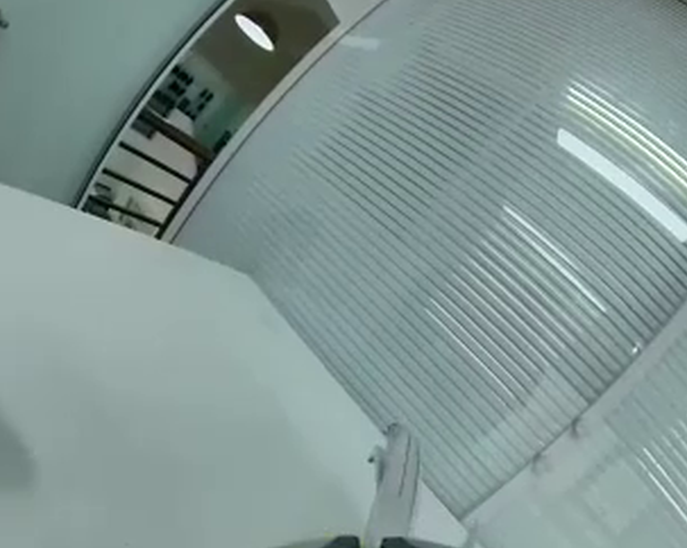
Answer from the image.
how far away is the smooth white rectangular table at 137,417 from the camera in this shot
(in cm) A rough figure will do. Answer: 26
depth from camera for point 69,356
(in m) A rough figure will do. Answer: 0.26
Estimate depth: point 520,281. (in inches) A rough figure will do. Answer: 23
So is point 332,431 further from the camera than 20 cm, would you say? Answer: yes
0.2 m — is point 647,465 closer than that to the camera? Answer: no
